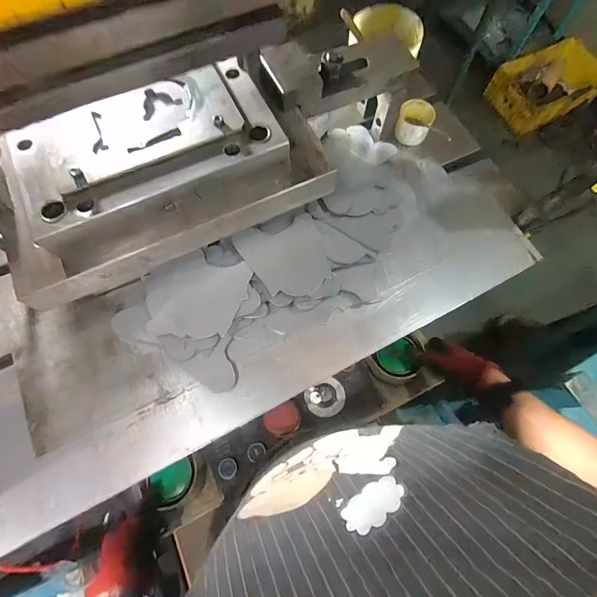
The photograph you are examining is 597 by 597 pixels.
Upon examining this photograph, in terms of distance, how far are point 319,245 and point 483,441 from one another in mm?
364

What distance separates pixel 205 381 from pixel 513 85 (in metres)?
2.133

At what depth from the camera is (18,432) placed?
519mm

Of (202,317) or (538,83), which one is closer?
(202,317)

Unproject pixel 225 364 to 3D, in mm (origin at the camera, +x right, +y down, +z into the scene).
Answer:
(-112, 102, 535)

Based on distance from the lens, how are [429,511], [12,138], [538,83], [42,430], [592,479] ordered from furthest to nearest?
[538,83], [42,430], [12,138], [592,479], [429,511]

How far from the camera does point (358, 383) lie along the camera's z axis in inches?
23.97

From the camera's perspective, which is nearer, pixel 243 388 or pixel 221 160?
pixel 221 160

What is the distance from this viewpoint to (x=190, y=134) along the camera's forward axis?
0.440 metres

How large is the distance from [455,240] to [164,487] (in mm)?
616

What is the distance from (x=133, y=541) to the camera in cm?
46.3

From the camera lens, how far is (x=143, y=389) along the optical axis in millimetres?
528

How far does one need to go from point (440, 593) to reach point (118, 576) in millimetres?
432

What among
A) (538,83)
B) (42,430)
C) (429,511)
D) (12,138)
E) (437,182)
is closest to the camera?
(429,511)

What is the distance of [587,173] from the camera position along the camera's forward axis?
1897mm

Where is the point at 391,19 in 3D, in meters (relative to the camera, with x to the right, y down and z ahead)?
(0.180, -0.539, 0.674)

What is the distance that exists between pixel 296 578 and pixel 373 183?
1.834 ft

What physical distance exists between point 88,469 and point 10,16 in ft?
1.750

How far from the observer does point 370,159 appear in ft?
2.266

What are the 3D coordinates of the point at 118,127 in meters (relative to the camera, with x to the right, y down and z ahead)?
(-0.229, -0.217, 0.444)

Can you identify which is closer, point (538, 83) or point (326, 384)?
point (326, 384)

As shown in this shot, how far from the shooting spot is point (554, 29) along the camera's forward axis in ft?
6.272

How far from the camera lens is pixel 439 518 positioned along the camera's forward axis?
20.5cm
